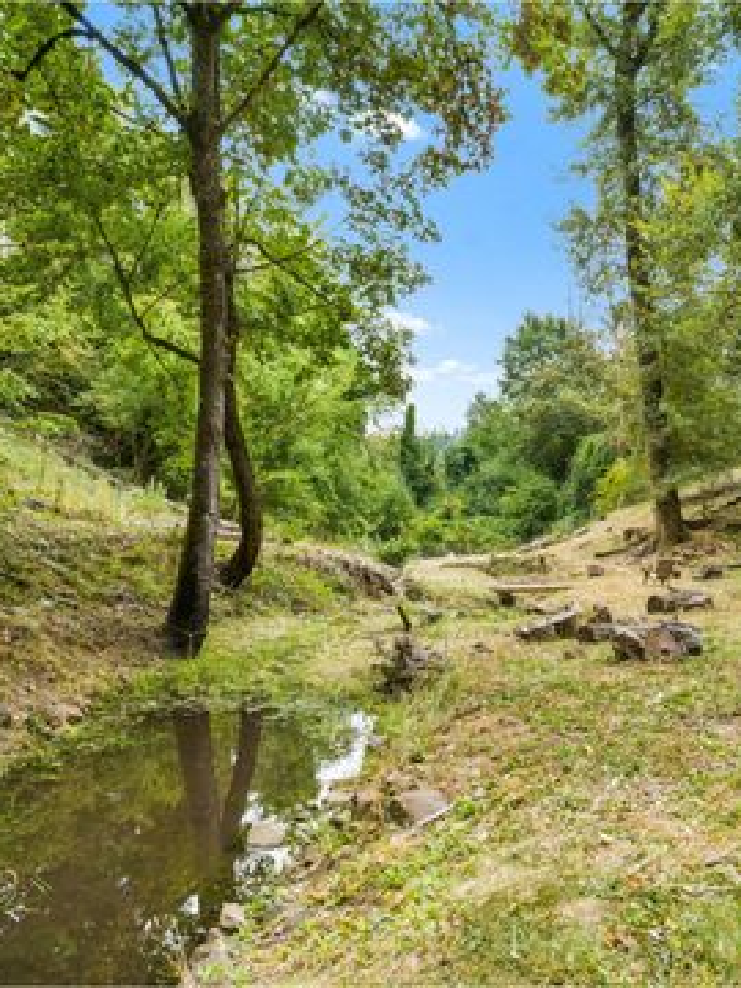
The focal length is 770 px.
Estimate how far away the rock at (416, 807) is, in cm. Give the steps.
Endpoints: (394, 816), (445, 795)
Real span ≈ 29.6 cm
Span in the image = √((445 − 394)² + (816 − 795)²) = 55 px
Distance = focal length × real span / span in the image = 770 × 29.6 / 55 = 414.4 cm
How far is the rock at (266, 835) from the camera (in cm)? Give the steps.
Endpoints: (246, 833), (287, 833)
Real span ≈ 22.4 cm
Span in the image = 287 − 246 = 41 px
Distance = focal length × real span / span in the image = 770 × 22.4 / 41 = 420.7 cm
